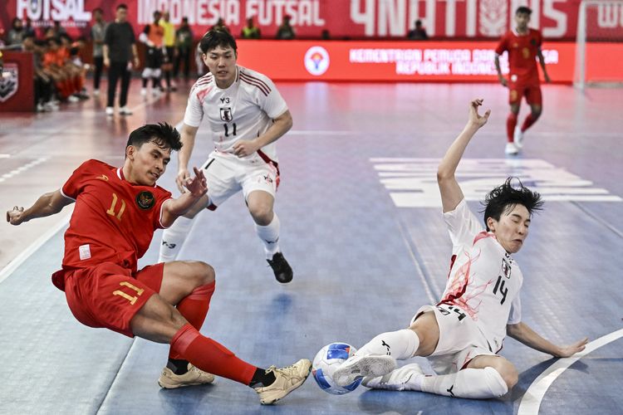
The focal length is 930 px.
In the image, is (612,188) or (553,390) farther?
(612,188)

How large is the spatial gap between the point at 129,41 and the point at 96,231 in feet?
49.6

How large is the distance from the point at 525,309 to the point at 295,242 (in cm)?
258

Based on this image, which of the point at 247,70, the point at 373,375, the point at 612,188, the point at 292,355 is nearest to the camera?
the point at 373,375

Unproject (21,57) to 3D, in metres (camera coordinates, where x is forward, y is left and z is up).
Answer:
(18.66, 5.85, 3.02)

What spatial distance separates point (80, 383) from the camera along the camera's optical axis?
16.6ft

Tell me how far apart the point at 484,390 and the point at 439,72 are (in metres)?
25.7

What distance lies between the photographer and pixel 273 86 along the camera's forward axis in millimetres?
7098

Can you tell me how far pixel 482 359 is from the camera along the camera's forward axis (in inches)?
193

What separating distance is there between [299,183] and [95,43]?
14.0 m

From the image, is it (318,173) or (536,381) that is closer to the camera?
(536,381)

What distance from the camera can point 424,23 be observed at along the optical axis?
106 ft

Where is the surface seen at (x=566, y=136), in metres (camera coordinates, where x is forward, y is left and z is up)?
(16.02, -4.42, 1.23)

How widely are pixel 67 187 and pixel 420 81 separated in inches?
997

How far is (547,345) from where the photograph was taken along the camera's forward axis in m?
5.39

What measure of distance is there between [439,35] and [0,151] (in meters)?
21.4

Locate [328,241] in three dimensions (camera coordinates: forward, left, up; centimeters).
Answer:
(848, -16, -32)

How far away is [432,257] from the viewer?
7891 mm

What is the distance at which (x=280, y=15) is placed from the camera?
32.6 meters

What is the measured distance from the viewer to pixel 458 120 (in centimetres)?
1842

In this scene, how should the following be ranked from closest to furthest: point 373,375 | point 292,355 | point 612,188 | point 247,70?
point 373,375, point 292,355, point 247,70, point 612,188

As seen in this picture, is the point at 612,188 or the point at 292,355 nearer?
the point at 292,355

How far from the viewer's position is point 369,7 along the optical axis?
32312mm
